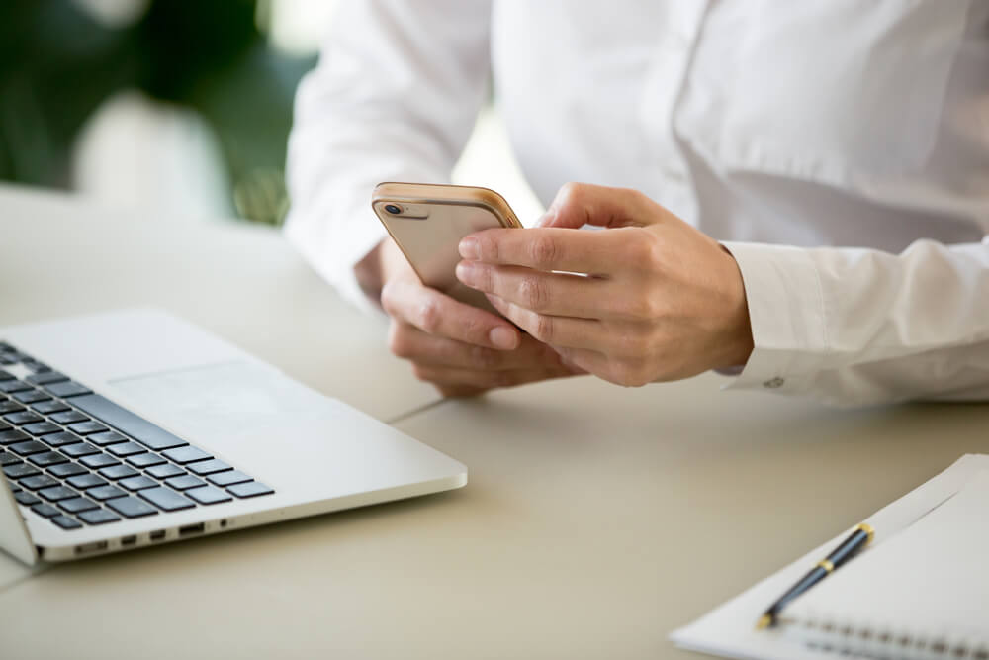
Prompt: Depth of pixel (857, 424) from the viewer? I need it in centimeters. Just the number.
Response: 95.0

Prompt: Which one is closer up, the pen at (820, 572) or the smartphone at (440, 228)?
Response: pen

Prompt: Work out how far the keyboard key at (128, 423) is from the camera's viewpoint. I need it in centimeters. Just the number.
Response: 86.3

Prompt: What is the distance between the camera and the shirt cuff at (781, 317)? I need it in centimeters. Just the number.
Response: 90.2

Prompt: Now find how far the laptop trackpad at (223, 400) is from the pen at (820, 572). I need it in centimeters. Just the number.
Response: 36.6

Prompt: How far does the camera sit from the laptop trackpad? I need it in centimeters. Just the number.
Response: 91.9

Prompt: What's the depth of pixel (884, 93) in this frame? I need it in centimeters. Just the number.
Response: 105.6

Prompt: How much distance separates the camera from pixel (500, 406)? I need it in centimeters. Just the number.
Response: 97.5

